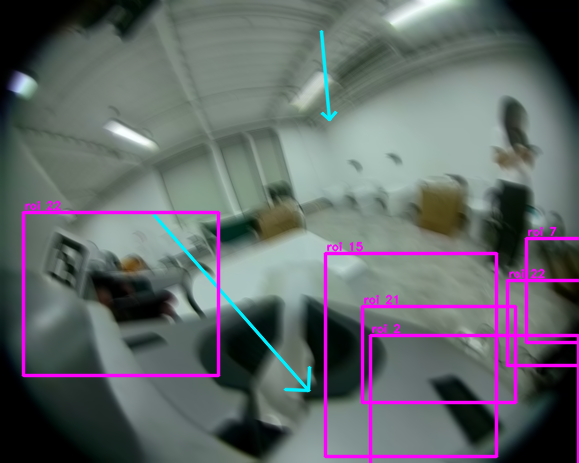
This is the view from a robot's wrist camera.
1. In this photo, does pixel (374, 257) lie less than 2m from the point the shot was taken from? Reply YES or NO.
YES
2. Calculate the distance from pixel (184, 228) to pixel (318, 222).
3.12m
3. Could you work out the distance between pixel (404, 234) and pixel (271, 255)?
1.83m
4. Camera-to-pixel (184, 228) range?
2.74m
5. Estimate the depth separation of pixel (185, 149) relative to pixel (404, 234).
1.05m
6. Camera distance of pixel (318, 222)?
2.94m
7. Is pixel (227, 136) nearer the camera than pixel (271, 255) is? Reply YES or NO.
NO
